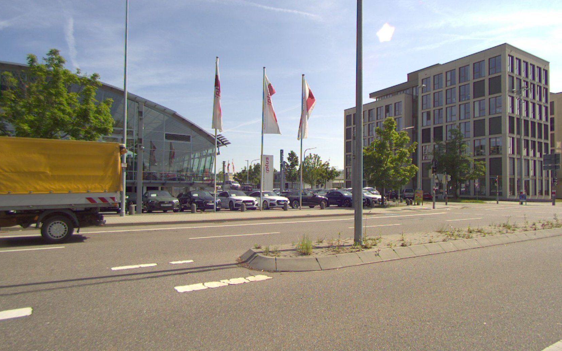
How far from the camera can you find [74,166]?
8264 mm

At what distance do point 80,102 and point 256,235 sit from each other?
1101 cm

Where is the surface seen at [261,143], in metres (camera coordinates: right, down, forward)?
(-1.25, -1.94, 20.76)

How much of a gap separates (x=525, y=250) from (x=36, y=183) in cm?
1137

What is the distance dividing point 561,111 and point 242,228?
92.2m

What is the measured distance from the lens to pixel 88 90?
1485cm

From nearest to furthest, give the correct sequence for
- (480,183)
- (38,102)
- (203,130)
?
(38,102)
(203,130)
(480,183)

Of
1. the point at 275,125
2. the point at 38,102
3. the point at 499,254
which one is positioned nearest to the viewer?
the point at 499,254

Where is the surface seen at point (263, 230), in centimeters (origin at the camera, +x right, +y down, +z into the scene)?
(-58, 170, 1066)

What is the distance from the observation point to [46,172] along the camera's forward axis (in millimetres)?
7922

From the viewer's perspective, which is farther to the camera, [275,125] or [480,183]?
[480,183]

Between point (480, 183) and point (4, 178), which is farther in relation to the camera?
point (480, 183)

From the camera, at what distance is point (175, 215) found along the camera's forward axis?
1508 centimetres

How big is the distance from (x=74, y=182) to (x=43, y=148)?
1.03m

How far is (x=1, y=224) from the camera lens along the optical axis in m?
7.91

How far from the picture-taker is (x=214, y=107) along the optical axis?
62.7 feet

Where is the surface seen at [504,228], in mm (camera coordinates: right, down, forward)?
(6350, 1462, 9673)

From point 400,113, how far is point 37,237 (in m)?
78.4

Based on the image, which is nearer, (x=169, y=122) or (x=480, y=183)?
(x=169, y=122)

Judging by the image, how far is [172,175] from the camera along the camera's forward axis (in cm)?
3469

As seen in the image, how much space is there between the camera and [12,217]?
26.3 feet

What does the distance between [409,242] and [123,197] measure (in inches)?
286

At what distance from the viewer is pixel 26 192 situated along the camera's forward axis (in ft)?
25.3
